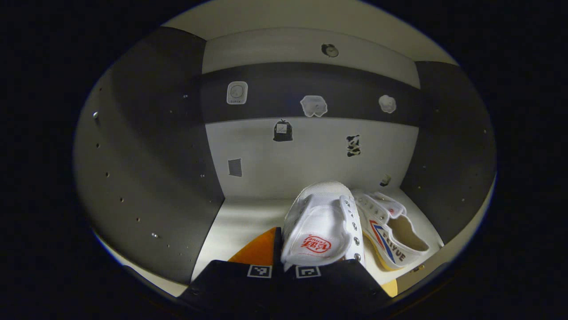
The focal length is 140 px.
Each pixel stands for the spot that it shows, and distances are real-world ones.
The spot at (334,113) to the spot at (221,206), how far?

322 mm.

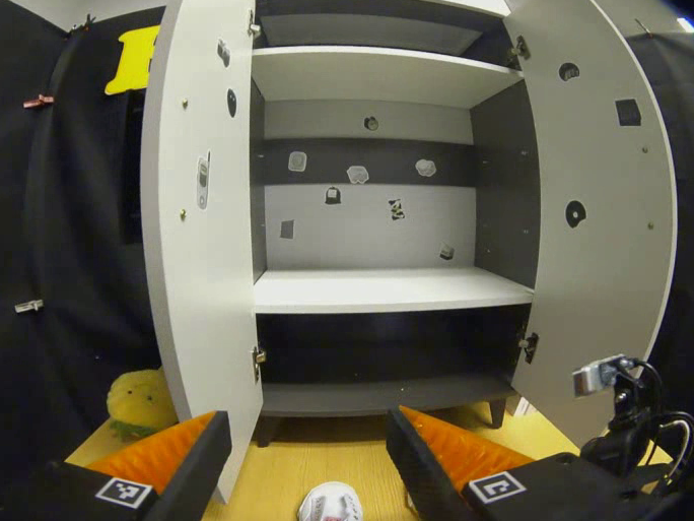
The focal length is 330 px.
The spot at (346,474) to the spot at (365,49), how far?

796 mm.

